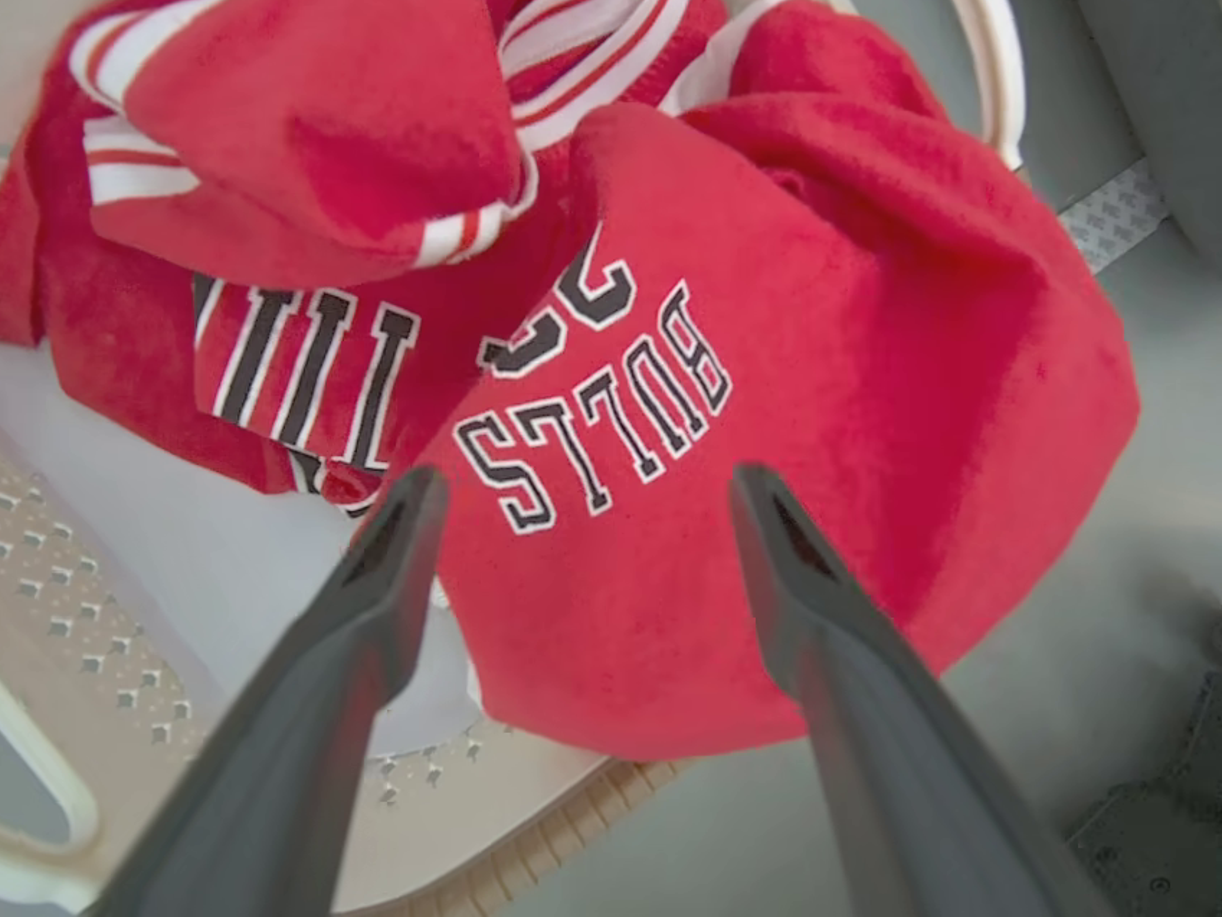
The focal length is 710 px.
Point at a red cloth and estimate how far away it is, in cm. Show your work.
Location: (831, 314)
Opposite edges: (446, 585), (1054, 219)
Span in the image = sqrt((1054 - 446)^2 + (585 - 219)^2) = 710 px
Real span ≈ 15.0 cm
Distance from the camera = focal length * real span / span in the image = 710 * 15.0 / 710 = 15.0 cm
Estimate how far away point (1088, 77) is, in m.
0.393
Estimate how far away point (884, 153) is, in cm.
16.3
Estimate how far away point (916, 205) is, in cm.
15.5
